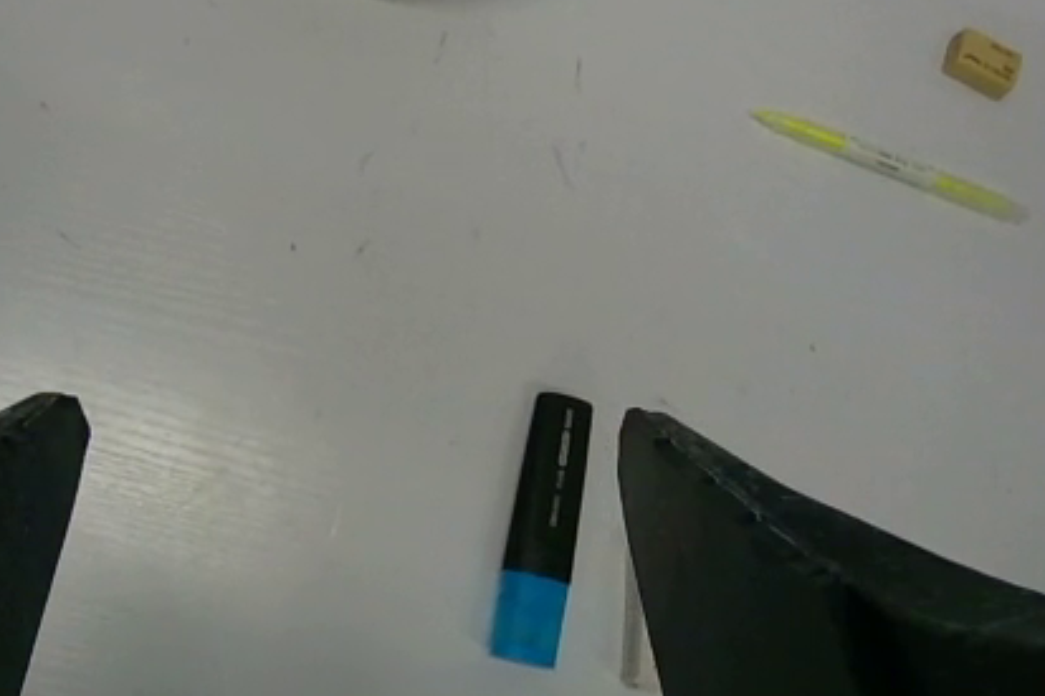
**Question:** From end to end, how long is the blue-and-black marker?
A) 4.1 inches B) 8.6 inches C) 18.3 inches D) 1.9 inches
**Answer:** A)

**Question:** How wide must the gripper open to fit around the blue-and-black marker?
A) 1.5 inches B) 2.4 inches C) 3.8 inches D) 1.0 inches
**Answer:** D)

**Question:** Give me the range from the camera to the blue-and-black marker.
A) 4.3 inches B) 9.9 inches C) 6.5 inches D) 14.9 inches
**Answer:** D)

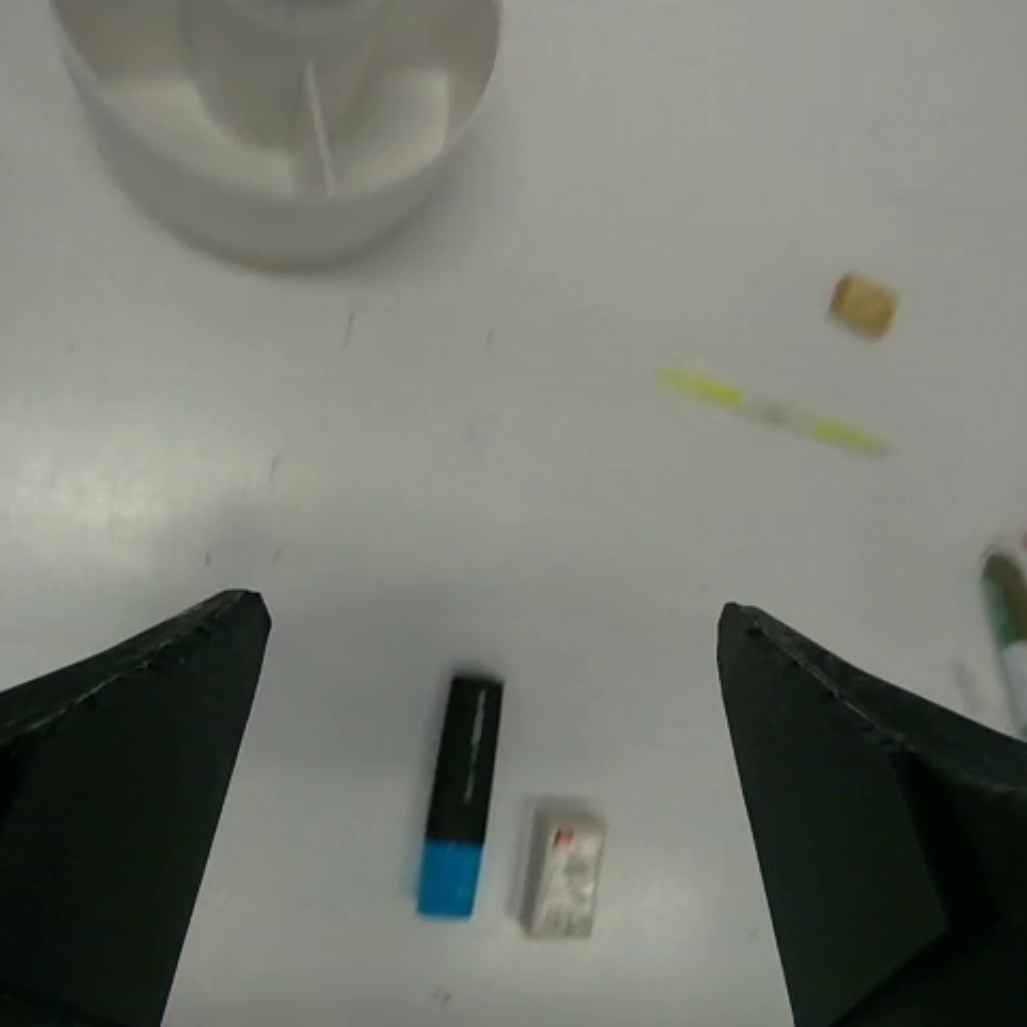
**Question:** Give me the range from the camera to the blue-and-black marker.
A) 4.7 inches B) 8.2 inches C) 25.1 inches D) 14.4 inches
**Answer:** D)

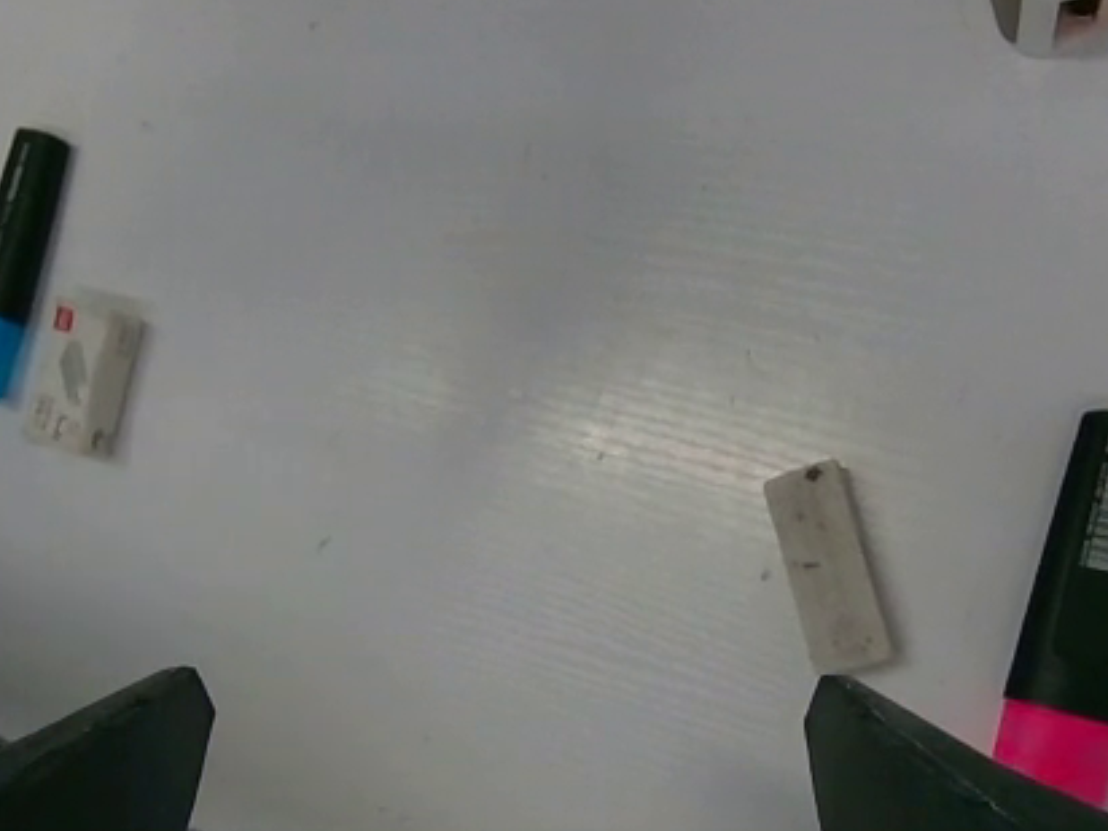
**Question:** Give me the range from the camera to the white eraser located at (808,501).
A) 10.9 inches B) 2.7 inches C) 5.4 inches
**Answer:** A)

